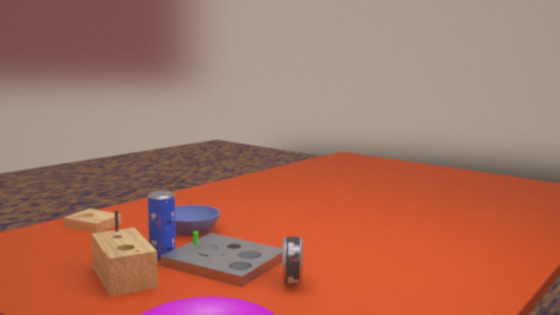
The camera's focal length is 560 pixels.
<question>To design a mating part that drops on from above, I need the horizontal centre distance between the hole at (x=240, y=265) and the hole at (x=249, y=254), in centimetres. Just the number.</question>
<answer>6.0</answer>
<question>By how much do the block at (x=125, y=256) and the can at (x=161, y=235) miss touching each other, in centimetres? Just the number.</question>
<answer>2.8</answer>
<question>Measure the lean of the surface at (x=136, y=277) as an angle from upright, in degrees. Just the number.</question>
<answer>0</answer>
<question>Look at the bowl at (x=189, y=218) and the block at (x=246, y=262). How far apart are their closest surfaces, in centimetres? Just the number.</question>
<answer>3.4</answer>
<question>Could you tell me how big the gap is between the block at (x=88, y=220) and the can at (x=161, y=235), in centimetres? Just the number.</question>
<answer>20.2</answer>
